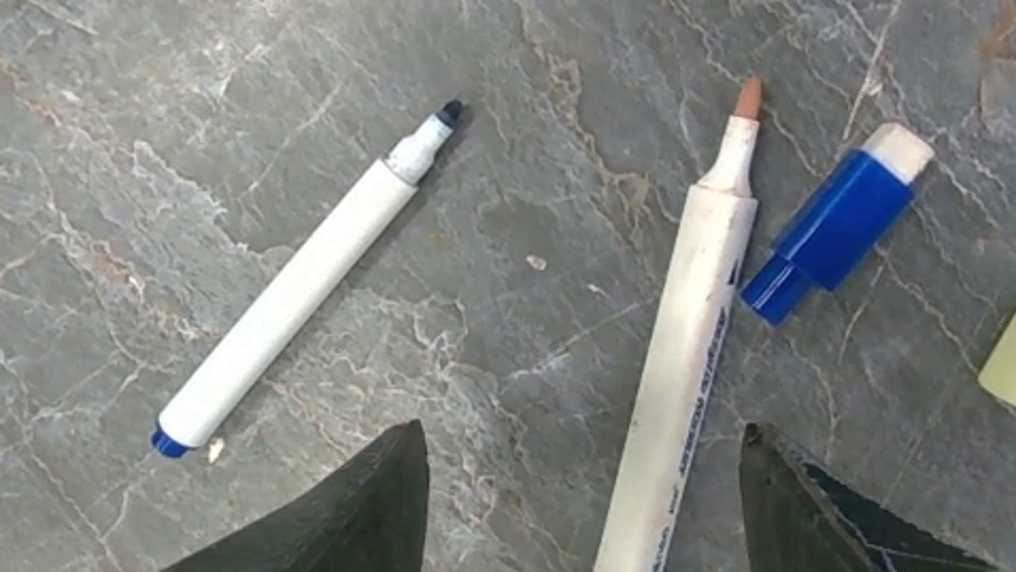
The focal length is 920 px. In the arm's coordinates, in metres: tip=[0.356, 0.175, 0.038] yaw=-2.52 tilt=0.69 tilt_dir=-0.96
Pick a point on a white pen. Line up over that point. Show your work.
White pen: pixel (339, 241)
Spot straight below the gripper: (585, 394)
Gap right in the picture ~ -0.044 m
Gap up in the picture ~ 0.031 m
Picture right, in the arm's axes = (cos(yaw), sin(yaw)) = (cos(-2.52), sin(-2.52)) = (-0.813, -0.582)
Picture up, in the arm's axes = (-sin(yaw), cos(yaw)) = (0.582, -0.813)
Move = gap right * picture right + gap up * picture up = -0.044 * (-0.813, -0.582) + 0.031 * (0.582, -0.813) = (0.054, 0.000) m
Target = tip + move = (0.356, 0.175) + (0.054, 0.000) = (0.410, 0.175) m
Distance to move = sqrt(0.054**2 + 0.000**2) = 0.054 m
Lined up already (within 0.02 m)? 0.054 >= 0.02, so no
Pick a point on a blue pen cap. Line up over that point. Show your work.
Blue pen cap: pixel (859, 198)
Spot straight below the gripper: (585, 394)
Gap right in the picture ~ 0.047 m
Gap up in the picture ~ 0.039 m
Picture right, in the arm's axes = (cos(yaw), sin(yaw)) = (cos(-2.52), sin(-2.52)) = (-0.813, -0.582)
Picture up, in the arm's axes = (-sin(yaw), cos(yaw)) = (0.582, -0.813)
Move = gap right * picture right + gap up * picture up = 0.047 * (-0.813, -0.582) + 0.039 * (0.582, -0.813) = (-0.016, -0.059) m
Target = tip + move = (0.356, 0.175) + (-0.016, -0.059) = (0.340, 0.116) m
Distance to move = sqrt((-0.016)**2 + (-0.059)**2) = 0.061 m
Lined up already (within 0.02 m)? 0.061 >= 0.02, so no
